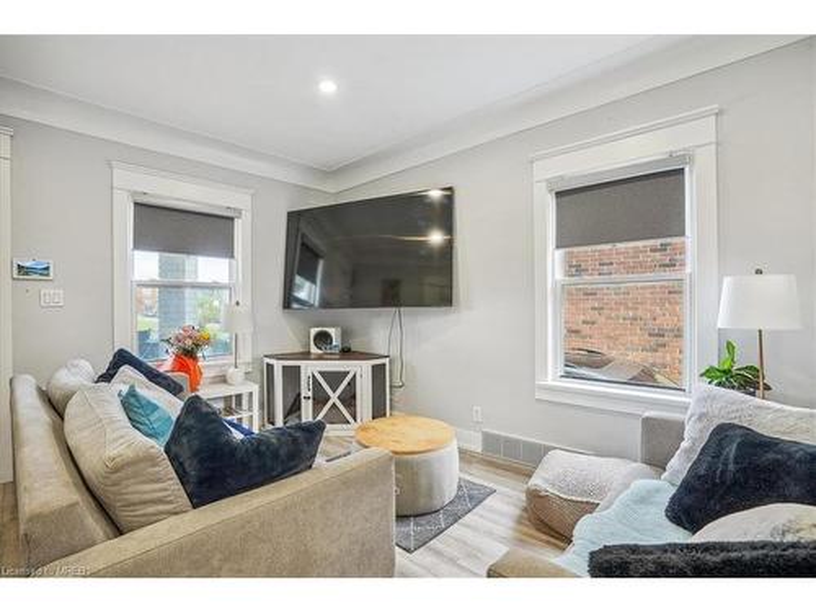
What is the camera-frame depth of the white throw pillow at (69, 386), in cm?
175.8
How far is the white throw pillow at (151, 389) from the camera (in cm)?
190.5
